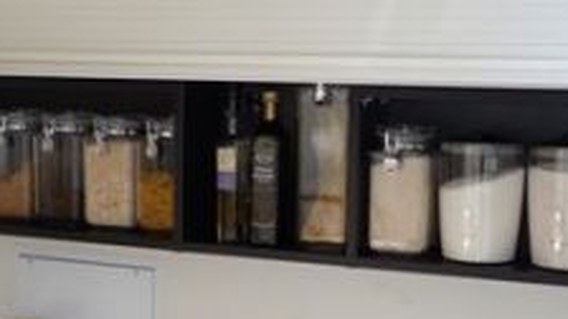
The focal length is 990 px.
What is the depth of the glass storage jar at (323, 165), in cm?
185.4
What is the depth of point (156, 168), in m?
1.897
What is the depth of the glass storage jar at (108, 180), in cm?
191.8
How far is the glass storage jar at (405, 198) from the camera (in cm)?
169.6
